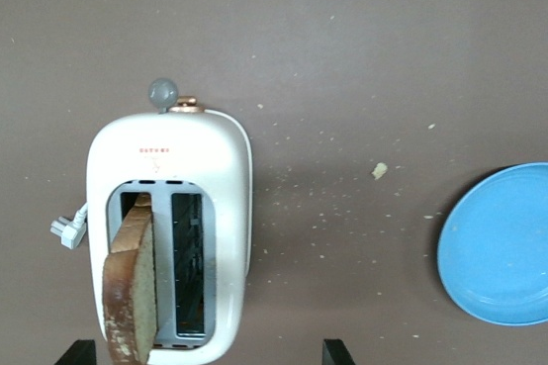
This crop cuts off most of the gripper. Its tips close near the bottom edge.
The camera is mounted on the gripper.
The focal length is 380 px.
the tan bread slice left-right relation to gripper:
left
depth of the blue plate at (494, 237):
453 mm
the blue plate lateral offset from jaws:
right by 319 mm
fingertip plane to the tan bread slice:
81 mm
